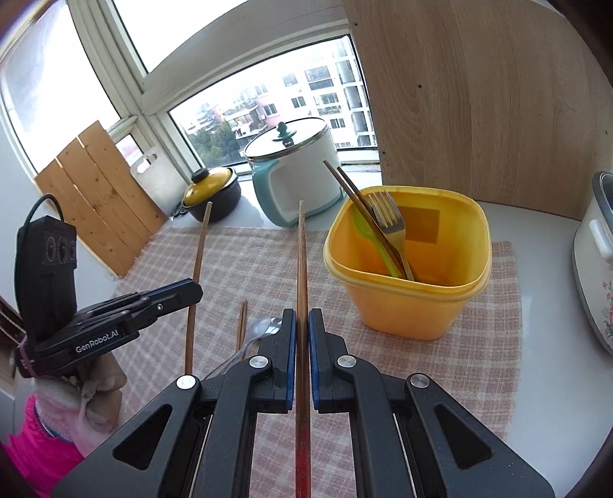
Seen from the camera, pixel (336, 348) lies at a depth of 9 centimetres.
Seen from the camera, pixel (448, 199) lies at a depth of 19 centimetres.
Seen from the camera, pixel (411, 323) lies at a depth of 21 centimetres.
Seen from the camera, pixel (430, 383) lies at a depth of 6 centimetres.
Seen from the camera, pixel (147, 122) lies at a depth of 57 centimetres.
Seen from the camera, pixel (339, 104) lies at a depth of 46 centimetres.
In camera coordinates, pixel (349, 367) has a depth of 7 centimetres.
